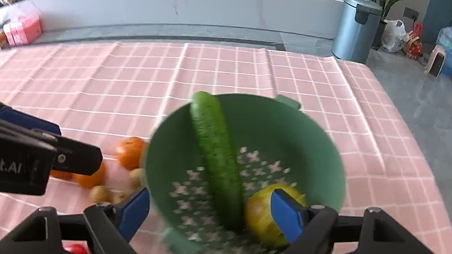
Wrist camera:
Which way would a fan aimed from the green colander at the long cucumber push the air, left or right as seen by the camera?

left

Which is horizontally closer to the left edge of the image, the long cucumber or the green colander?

the long cucumber

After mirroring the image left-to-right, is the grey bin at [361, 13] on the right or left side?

left

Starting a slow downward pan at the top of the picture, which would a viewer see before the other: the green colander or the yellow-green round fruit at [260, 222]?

the green colander

